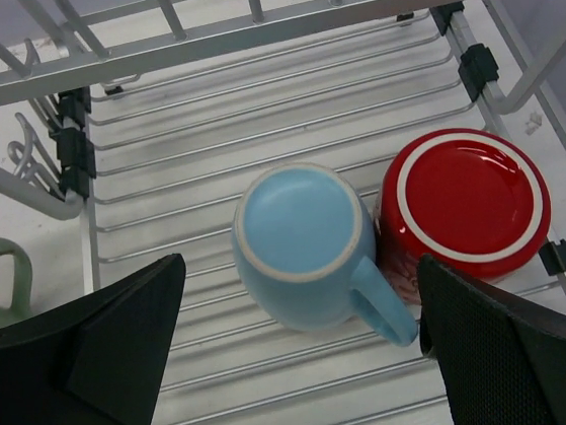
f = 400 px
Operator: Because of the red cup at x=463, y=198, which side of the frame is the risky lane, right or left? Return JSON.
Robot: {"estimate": "right"}
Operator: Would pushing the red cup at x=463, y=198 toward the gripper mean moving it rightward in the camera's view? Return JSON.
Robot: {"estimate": "no"}
